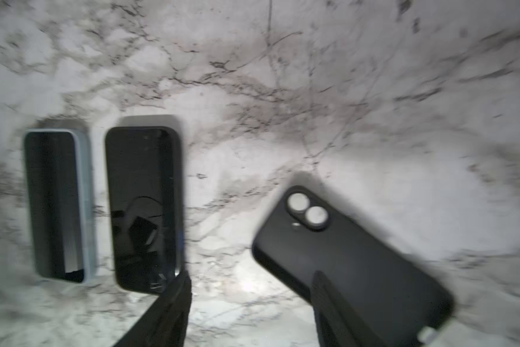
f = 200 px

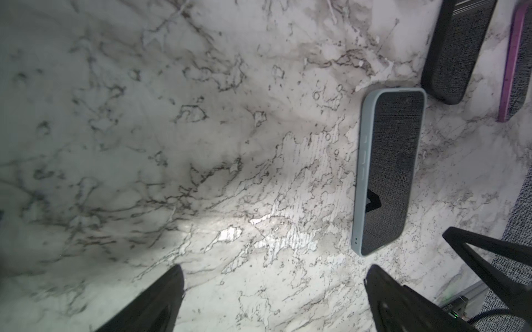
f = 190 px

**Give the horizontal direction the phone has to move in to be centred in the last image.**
left

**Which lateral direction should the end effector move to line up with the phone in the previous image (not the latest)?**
left

